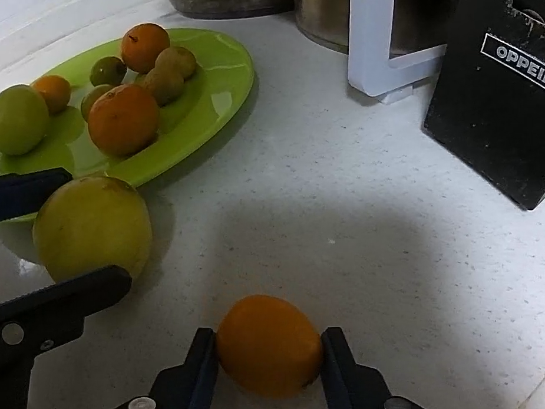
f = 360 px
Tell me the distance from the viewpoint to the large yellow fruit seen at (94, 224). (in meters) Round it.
Its depth is about 0.12 meters.
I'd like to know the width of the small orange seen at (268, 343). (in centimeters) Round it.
3 centimeters wide.
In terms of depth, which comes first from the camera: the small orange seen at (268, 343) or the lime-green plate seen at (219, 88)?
Looks like the small orange.
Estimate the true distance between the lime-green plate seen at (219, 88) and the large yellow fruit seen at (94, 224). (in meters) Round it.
Best guess: 0.13 meters.
